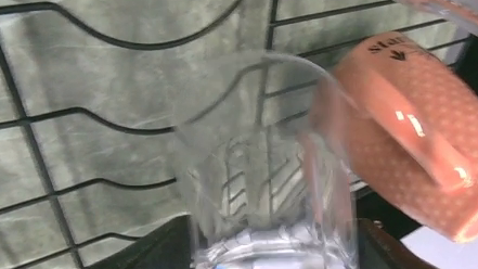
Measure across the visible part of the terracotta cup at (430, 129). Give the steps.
Physical size ≈ 5.9 cm
Endpoints: (372, 188), (470, 90)
Size in pixels = √((470 − 372)² + (188 − 90)²) = 139 px
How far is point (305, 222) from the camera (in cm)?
12.0
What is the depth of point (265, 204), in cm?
12.0
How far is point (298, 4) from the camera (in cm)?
19.0
